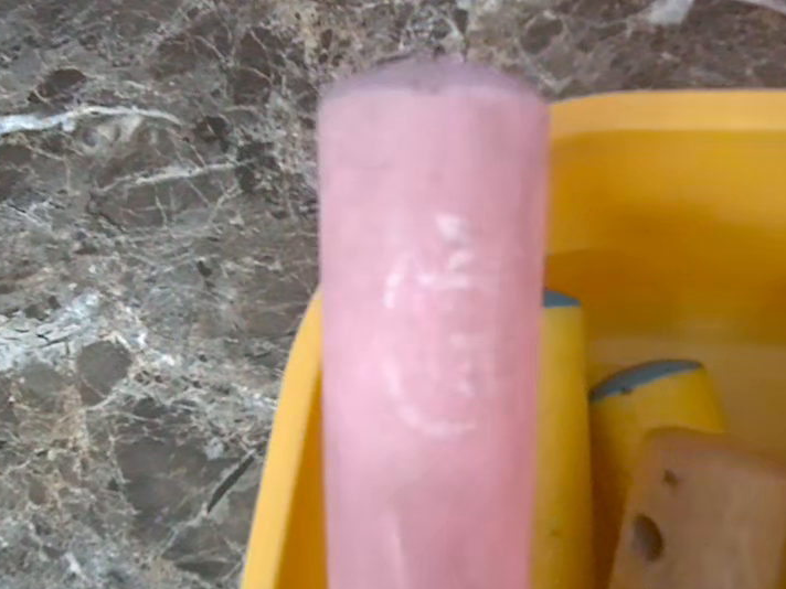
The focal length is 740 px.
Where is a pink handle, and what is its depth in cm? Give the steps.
Pixel: (409, 571)
Edge pixels: (327, 528), (531, 528)
Apparent span = 531 - 327 = 204 px
Actual span: about 1.9 cm
Depth = focal length * actual span / apparent span = 740 * 1.9 / 204 = 6.9 cm
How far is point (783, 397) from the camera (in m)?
0.15
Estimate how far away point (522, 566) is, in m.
0.07
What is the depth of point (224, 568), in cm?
18.0
